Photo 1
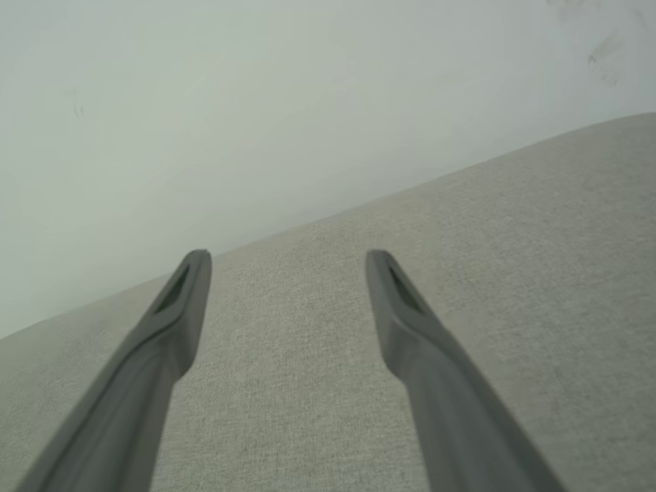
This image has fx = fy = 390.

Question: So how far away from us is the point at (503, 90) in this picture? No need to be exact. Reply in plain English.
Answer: In camera coordinates, the point at (503, 90) has a depth of 58 centimeters.

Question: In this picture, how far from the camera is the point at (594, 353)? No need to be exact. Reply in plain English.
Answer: The photo places the point at (594, 353) at a depth of 22 centimeters.

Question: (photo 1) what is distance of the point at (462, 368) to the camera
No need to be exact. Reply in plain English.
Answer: Measured from the camera, the point at (462, 368) is 7 centimeters away.

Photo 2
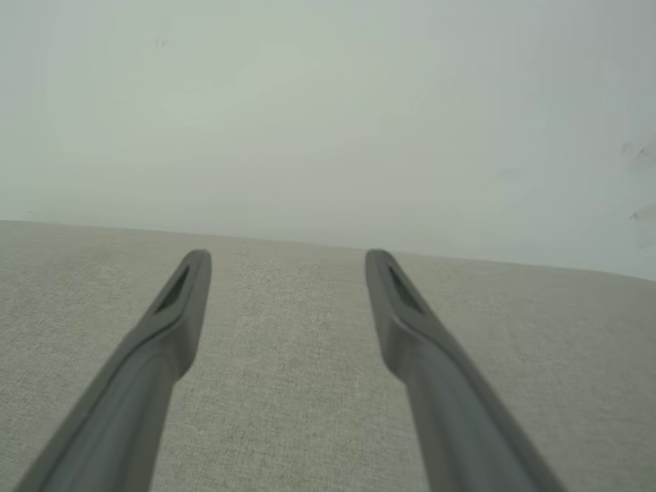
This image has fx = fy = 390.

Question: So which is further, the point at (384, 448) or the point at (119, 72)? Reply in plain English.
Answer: Between the point at (119, 72) and the point at (384, 448), the one that lies farther from the camera is the point at (119, 72).

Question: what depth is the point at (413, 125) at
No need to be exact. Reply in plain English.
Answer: In this image, the depth of the point at (413, 125) is roughly 59 centimeters.

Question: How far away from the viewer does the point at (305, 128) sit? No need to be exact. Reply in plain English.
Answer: The point at (305, 128) has a depth from the camera of 61 centimeters.

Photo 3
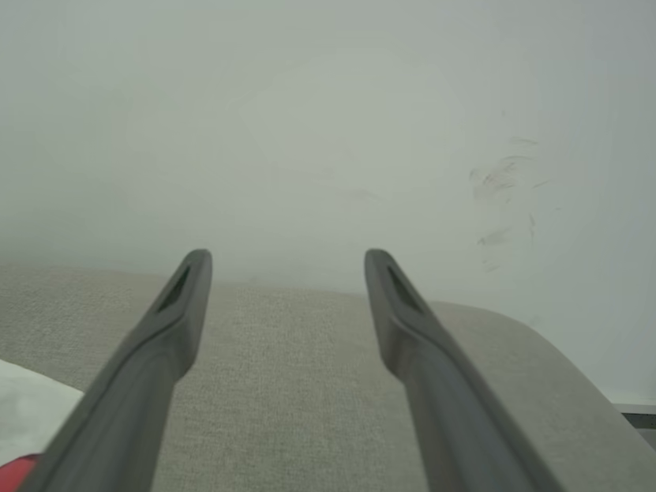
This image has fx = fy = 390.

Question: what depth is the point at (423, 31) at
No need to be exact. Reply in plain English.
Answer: The scene depth at the point at (423, 31) is 49 centimeters.

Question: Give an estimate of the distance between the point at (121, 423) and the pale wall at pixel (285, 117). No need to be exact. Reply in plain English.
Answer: The straight-line distance between the point at (121, 423) and the pale wall at pixel (285, 117) is 49 centimeters.

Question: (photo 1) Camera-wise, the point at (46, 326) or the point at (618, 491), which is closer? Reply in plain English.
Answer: Looking at the point at (46, 326) and the point at (618, 491), what sits nearer the lens is the point at (618, 491).

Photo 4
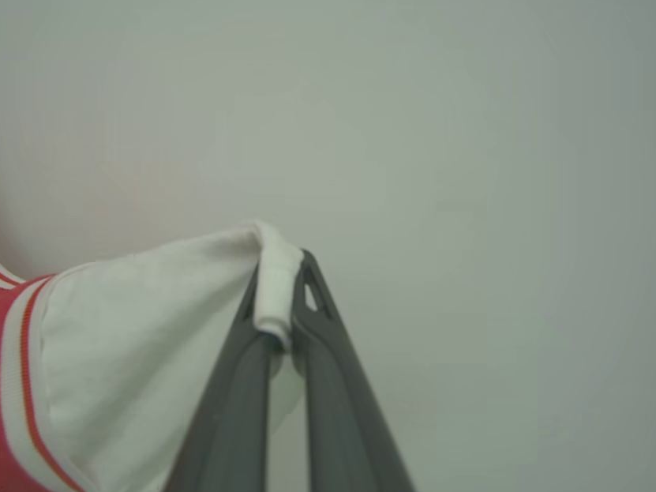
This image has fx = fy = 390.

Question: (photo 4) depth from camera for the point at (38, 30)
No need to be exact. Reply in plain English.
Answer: The point at (38, 30) lies at roughly 21 centimeters from the camera.

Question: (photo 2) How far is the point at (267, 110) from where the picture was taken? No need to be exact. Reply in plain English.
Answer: Looking through the camera, the point at (267, 110) is about 61 centimeters away.

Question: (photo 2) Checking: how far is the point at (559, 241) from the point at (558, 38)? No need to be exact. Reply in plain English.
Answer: The point at (558, 38) lies at a distance from the point at (559, 241) of about 30 centimeters.

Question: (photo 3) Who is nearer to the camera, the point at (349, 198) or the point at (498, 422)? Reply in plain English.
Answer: When the point at (349, 198) and the point at (498, 422) are compared by distance to the camera, the closer is the point at (498, 422).

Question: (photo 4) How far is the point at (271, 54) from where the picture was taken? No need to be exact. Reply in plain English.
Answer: The estimated depth of the point at (271, 54) from the camera is 22 centimeters.

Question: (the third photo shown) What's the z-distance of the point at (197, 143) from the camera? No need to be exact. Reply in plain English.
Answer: From the look of it, the point at (197, 143) is 51 centimeters from the camera.

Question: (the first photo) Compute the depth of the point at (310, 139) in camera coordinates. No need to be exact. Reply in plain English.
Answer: The point at (310, 139) lies at roughly 61 centimeters from the camera.

